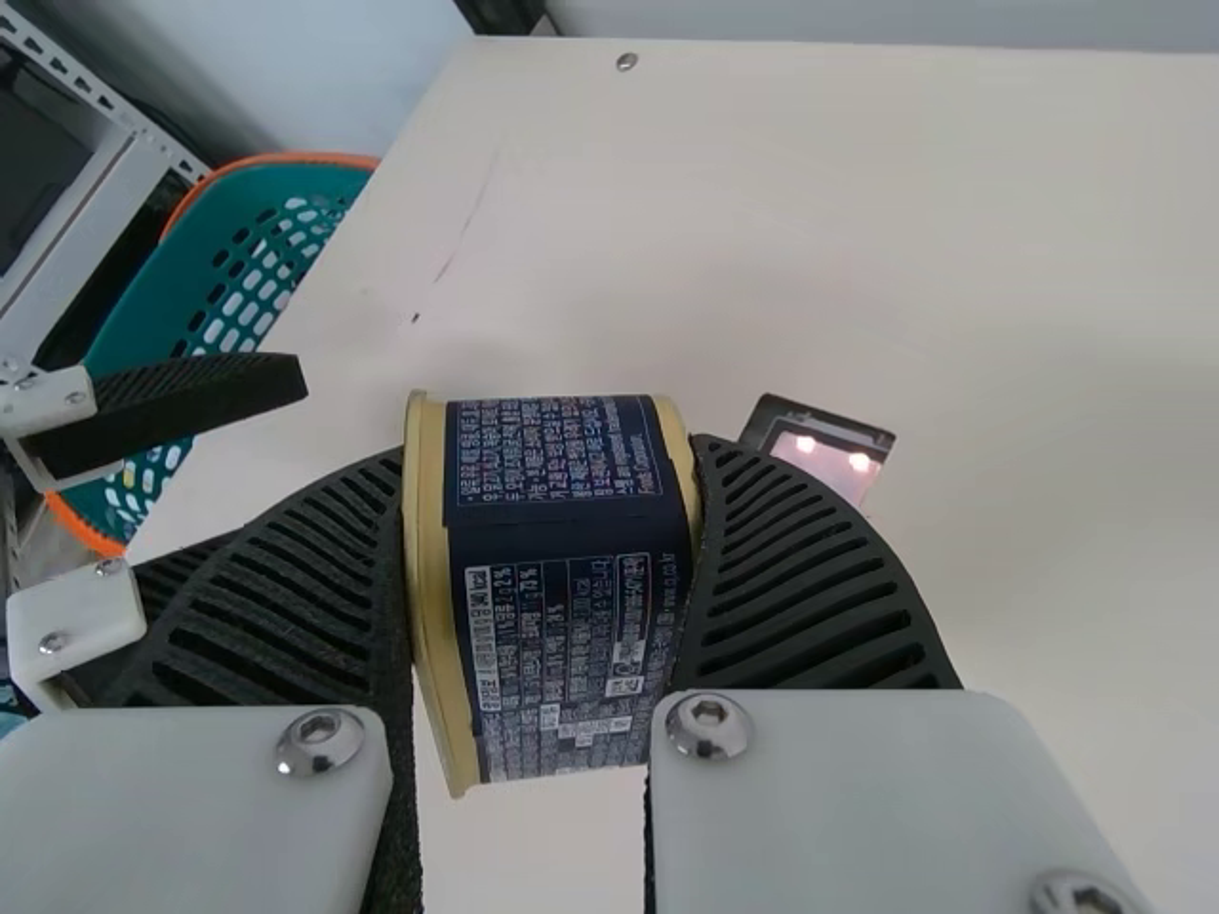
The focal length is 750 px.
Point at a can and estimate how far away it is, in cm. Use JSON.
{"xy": [553, 515], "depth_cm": 10.7}
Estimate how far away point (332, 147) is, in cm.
101.1
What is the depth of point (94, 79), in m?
0.990
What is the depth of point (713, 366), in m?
0.355
